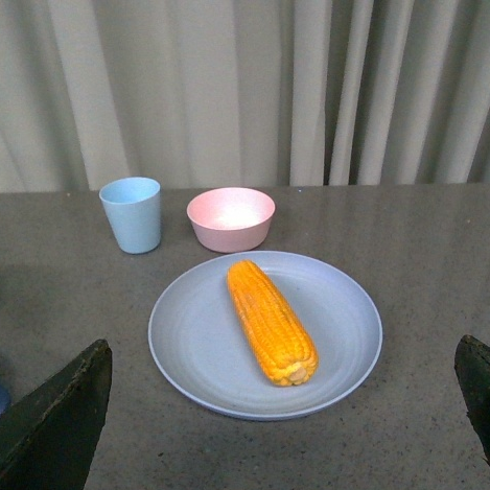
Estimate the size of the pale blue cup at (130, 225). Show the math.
Actual size ≈ 10.2 cm
Opposite edges: (128, 178), (132, 253)
Apparent size = √((132 - 128)² + (253 - 178)²) = 75 px
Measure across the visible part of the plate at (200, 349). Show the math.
Actual size ≈ 21.6 cm
Opposite edges: (148, 335), (381, 335)
Apparent size = 381 - 148 = 233 px
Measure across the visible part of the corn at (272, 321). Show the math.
Actual size ≈ 4.9 cm
Opposite edges: (245, 335), (293, 311)
Apparent size = √((293 - 245)² + (335 - 311)²) = 54 px
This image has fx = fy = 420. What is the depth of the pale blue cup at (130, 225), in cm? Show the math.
Distance = focal length · actual size / apparent size = 420 · 10.2 / 75 = 57.1 cm
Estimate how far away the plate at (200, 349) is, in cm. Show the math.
Distance = focal length · actual size / apparent size = 420 · 21.6 / 233 = 38.9 cm
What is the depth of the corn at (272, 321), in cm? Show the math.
Distance = focal length · actual size / apparent size = 420 · 4.9 / 54 = 38.1 cm
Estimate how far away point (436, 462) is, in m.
0.31
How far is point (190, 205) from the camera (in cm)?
56.6
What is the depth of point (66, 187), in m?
0.74
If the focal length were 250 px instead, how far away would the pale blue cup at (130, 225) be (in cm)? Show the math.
Distance = focal length · actual size / apparent size = 250 · 10.2 / 75 = 34.0 cm
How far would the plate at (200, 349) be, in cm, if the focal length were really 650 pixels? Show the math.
Distance = focal length · actual size / apparent size = 650 · 21.6 / 233 = 60.3 cm
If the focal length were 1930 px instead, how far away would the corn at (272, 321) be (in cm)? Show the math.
Distance = focal length · actual size / apparent size = 1930 · 4.9 / 54 = 175.1 cm
